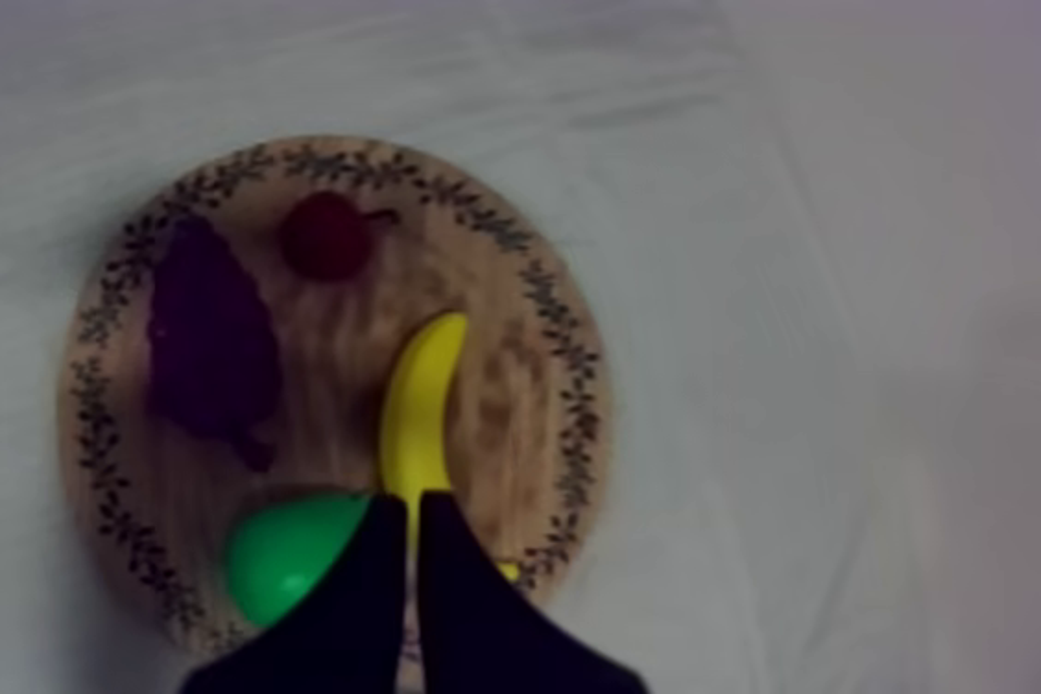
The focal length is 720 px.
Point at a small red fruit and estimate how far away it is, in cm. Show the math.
Pixel: (323, 229)
Endpoints: (294, 207), (357, 270)
Size in pixels = √((357 − 294)² + (270 − 207)²) = 89 px
Actual size ≈ 4.7 cm
Distance = focal length × actual size ÷ size in pixels = 720 × 4.7 ÷ 89 = 38.0 cm
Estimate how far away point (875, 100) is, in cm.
44.7
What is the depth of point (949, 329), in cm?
43.9
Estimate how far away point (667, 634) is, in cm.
40.1
